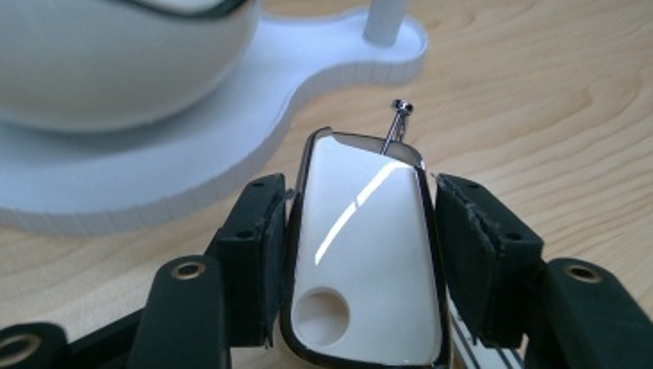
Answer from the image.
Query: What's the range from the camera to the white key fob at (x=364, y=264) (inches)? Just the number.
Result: 3.4
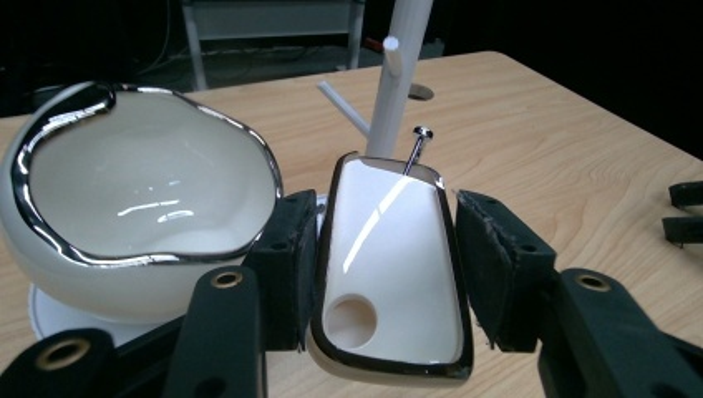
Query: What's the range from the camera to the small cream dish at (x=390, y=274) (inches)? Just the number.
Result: 3.5
